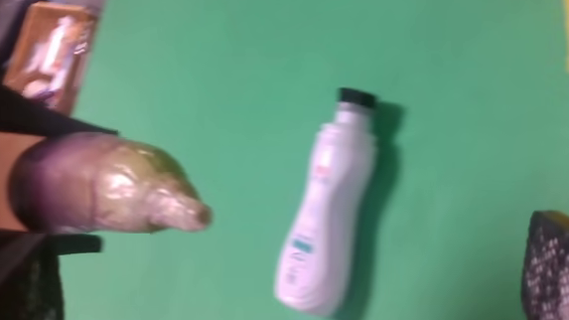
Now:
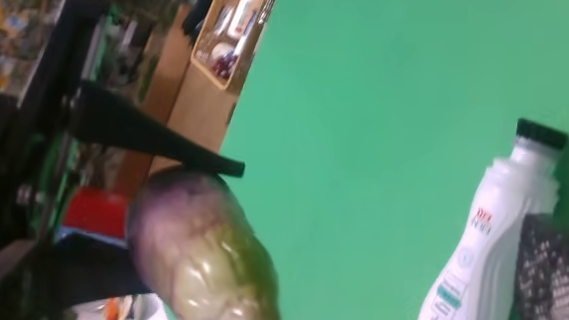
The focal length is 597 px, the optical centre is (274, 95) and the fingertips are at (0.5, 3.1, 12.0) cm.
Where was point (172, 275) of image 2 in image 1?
[92, 186]
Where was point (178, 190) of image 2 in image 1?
[70, 138]
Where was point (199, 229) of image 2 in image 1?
[110, 148]
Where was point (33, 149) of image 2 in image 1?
out of view
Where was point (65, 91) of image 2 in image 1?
out of view
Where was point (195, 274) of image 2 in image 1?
[116, 175]
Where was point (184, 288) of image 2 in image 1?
[107, 188]
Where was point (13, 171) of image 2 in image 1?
out of view
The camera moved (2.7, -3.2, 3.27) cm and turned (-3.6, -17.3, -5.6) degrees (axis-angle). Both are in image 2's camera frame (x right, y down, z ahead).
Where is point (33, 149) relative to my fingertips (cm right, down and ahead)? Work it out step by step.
In image 1: out of view, so can't triangulate
Depth by eye: about 23.5 cm
Right of the camera = (x - centre x) * depth / focal length = (33 - 274) * 23.5 / 597 = -9.5 cm
Down from the camera = (y - centre y) * depth / focal length = (149 - 95) * 23.5 / 597 = 2.1 cm
From the fingertips = (right, down, depth) - fingertips = (-9.5, 2.1, 23.5) - (0.5, 3.1, 12.0) = (-10.0, -1.0, 11.5) cm
Between the fingers? no
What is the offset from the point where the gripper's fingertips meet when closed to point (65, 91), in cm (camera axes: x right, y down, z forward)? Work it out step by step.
In image 1: out of view, so can't triangulate
Depth by eye: about 25.1 cm
Right of the camera = (x - centre x) * depth / focal length = (65 - 274) * 25.1 / 597 = -8.8 cm
Down from the camera = (y - centre y) * depth / focal length = (91 - 95) * 25.1 / 597 = -0.2 cm
From the fingertips = (right, down, depth) - fingertips = (-8.8, -0.2, 25.1) - (0.5, 3.1, 12.0) = (-9.3, -3.3, 13.1) cm
Between the fingers? no
